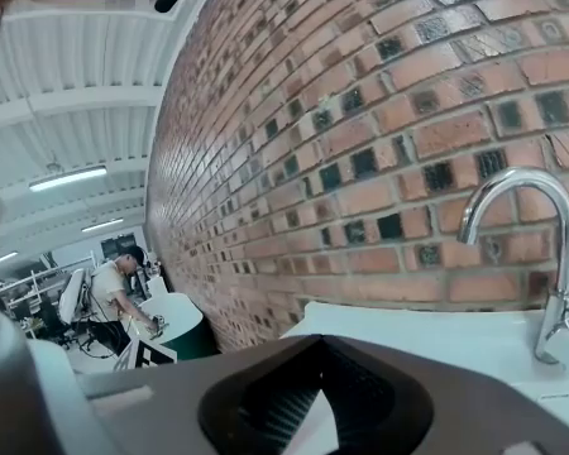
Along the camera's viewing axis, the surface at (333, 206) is three hundred eighty-seven millimetres out.
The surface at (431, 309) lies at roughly two hundred sixty millimetres from the camera.
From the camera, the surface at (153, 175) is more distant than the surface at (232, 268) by one thousand four hundred ninety-four millimetres.
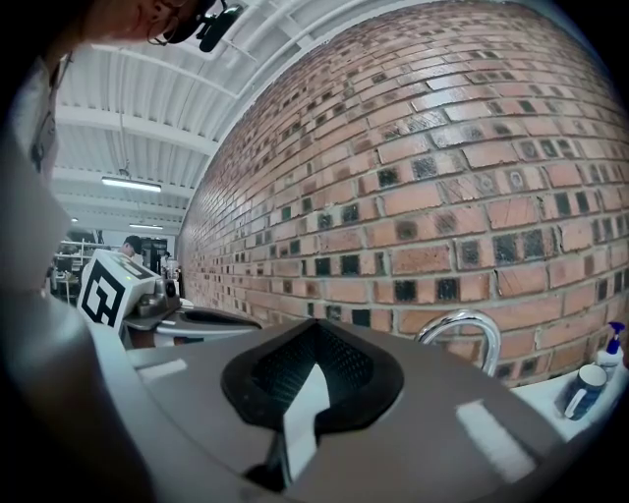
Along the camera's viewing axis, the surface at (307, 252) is four hundred nineteen millimetres out.
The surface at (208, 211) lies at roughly one thousand two hundred seventeen millimetres from the camera.
